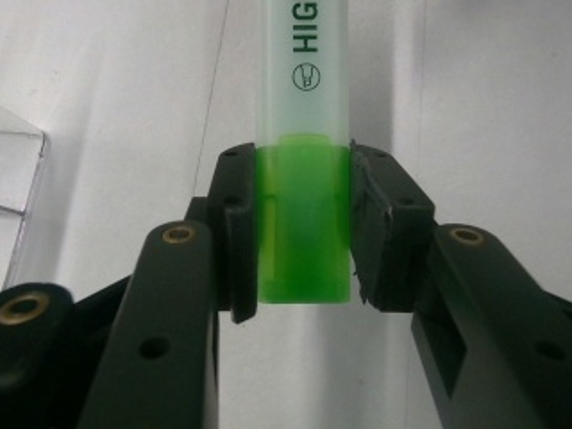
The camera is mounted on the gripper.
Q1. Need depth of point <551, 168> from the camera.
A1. approx. 14.8 cm

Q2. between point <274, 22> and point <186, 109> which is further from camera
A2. point <186, 109>

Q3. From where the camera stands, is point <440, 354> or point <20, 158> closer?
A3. point <440, 354>

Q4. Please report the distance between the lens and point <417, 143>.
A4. approx. 15.8 cm

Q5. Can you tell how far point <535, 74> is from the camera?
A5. approx. 15.7 cm

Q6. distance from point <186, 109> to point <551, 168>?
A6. approx. 15.2 cm

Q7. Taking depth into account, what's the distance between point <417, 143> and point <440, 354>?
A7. approx. 10.2 cm

